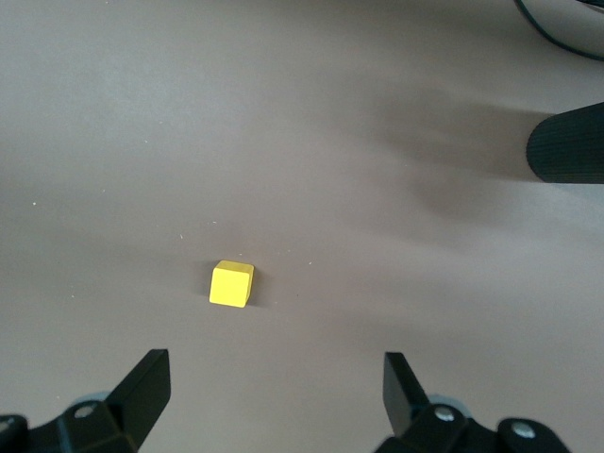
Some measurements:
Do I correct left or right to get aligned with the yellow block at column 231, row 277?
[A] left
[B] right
[A]
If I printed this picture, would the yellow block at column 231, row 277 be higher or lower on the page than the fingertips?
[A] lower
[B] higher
[B]
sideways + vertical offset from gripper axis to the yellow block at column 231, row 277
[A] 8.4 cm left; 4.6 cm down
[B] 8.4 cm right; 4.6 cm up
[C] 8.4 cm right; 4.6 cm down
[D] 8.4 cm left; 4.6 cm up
[A]
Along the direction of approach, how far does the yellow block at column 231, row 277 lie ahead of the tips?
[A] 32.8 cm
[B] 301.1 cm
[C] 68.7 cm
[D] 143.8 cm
[A]
